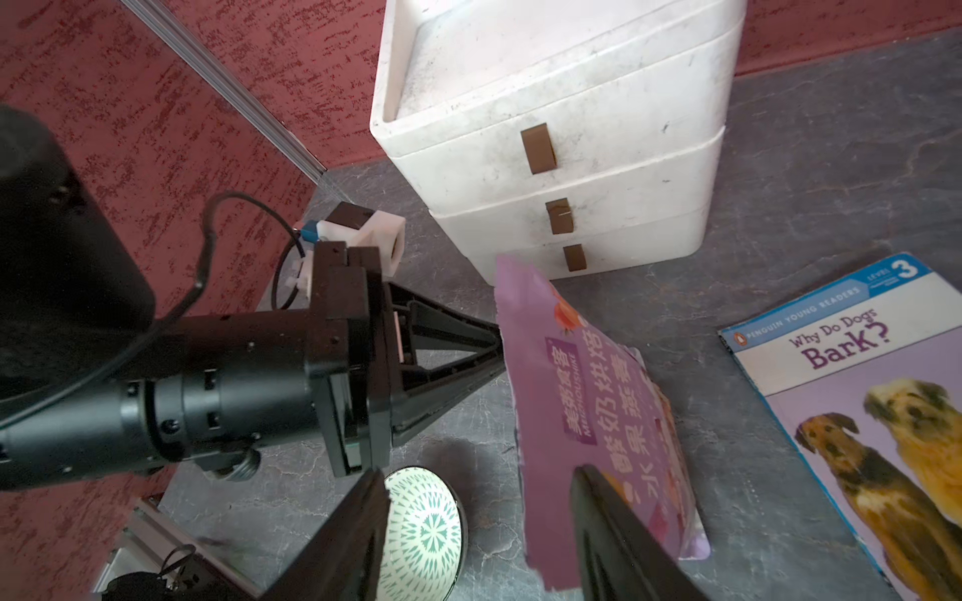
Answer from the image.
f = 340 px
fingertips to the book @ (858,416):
35.0 centimeters
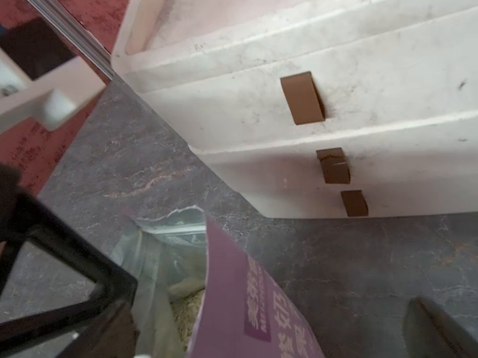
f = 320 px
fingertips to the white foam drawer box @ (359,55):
13.4 centimeters
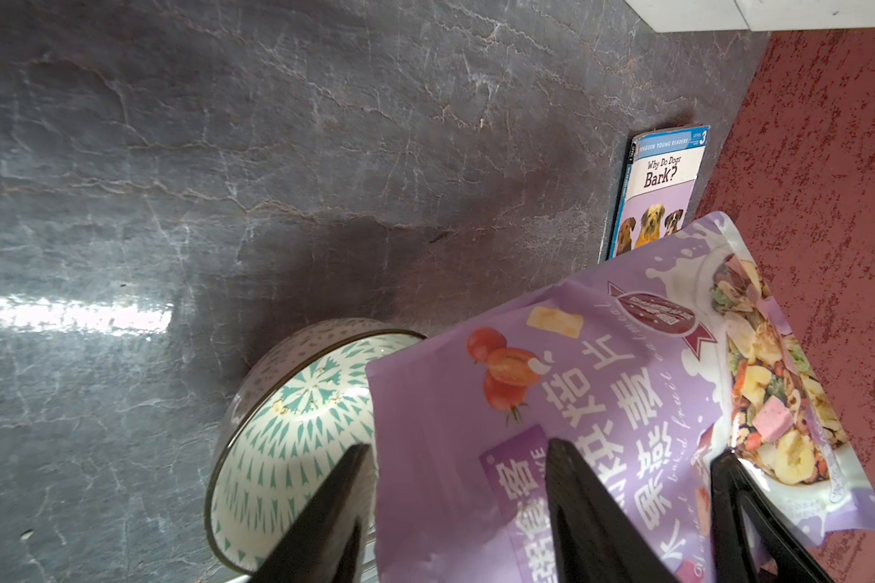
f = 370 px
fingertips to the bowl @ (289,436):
15.0 centimeters
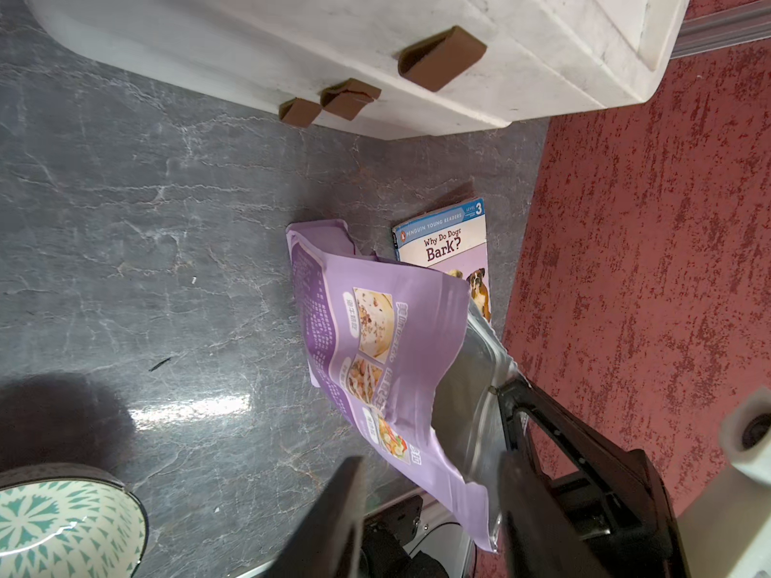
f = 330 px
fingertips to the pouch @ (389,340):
9.6 centimeters
